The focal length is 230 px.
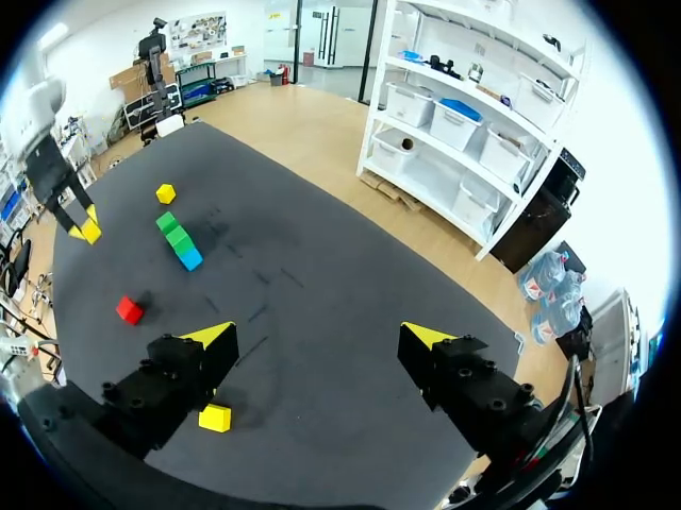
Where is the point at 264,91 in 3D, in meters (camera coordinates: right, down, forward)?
(-1.018, -2.549, 2.921)

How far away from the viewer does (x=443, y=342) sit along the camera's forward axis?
0.244 feet

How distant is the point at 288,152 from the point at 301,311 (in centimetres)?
179.2

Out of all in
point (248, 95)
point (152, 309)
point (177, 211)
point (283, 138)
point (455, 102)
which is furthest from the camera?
point (248, 95)

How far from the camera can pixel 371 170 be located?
5.128 feet

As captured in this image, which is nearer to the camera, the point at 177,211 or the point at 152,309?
the point at 152,309

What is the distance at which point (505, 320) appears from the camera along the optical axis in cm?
102.1

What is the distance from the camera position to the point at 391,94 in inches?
43.04

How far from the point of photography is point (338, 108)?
2.58 metres

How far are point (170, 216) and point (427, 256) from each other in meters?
1.30

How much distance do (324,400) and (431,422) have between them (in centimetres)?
15.3

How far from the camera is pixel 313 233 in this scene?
380mm

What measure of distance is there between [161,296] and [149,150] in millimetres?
596

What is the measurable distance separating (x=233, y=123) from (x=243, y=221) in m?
2.39

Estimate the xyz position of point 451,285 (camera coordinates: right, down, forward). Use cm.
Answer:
(21.3, 6.4, 33.9)

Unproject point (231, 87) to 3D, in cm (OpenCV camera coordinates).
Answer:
(-160.3, -269.9, 281.6)

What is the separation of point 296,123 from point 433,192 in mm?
1651

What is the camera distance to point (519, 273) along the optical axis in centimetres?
124.2

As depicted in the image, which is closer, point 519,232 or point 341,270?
point 341,270

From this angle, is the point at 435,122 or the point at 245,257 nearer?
the point at 245,257

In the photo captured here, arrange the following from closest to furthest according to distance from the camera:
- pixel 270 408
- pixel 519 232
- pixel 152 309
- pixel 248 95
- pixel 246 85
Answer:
1. pixel 270 408
2. pixel 152 309
3. pixel 519 232
4. pixel 248 95
5. pixel 246 85

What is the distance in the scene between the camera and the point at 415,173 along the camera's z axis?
1.48 meters

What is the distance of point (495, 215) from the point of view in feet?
4.24
